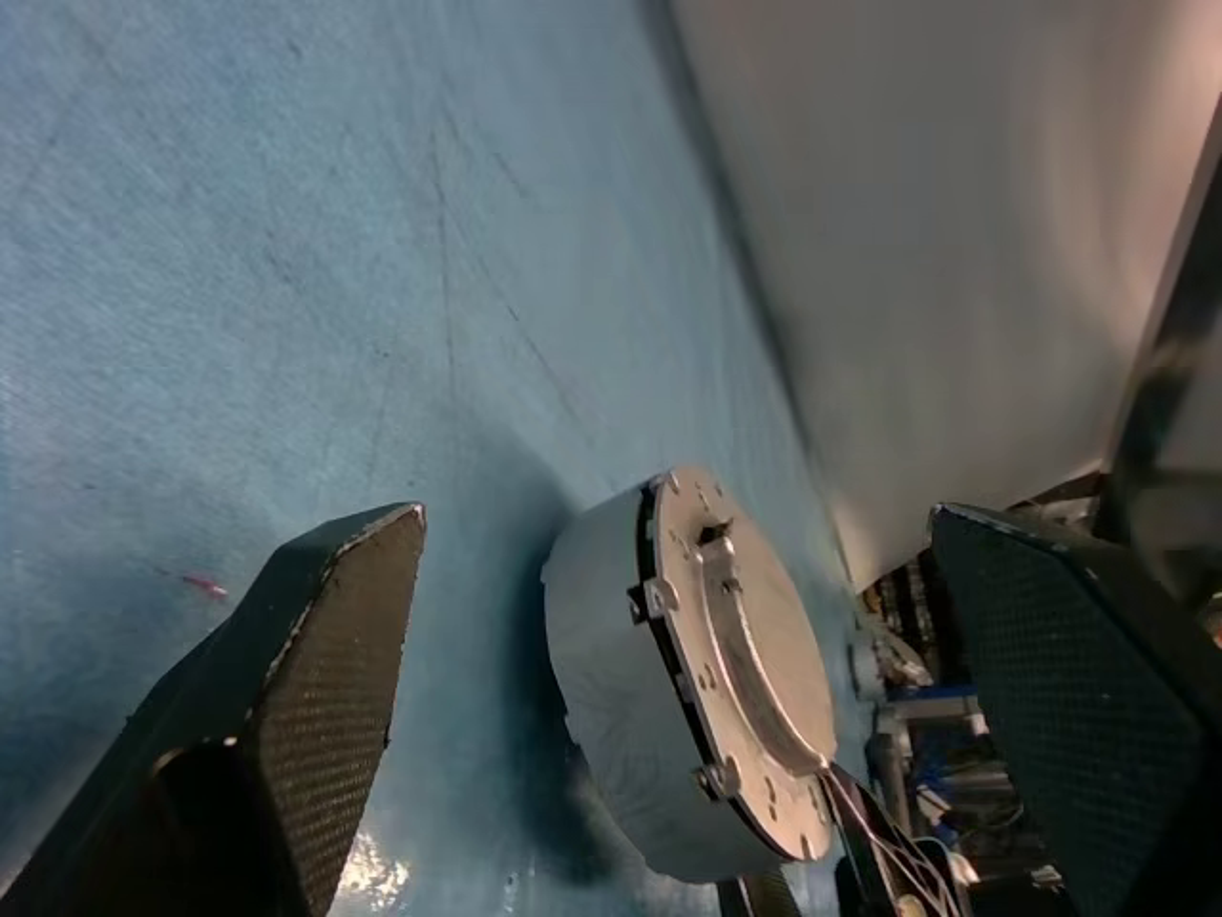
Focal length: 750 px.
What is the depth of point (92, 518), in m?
0.084
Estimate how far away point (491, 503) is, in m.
0.175
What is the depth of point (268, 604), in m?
0.070
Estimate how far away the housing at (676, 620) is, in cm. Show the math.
Physical size ≈ 8.4 cm
Endpoints: (640, 484), (743, 873)
Apparent size = sqrt((743 - 640)^2 + (873 - 484)^2) = 402 px
Distance = focal length * physical size / apparent size = 750 * 8.4 / 402 = 15.7 cm
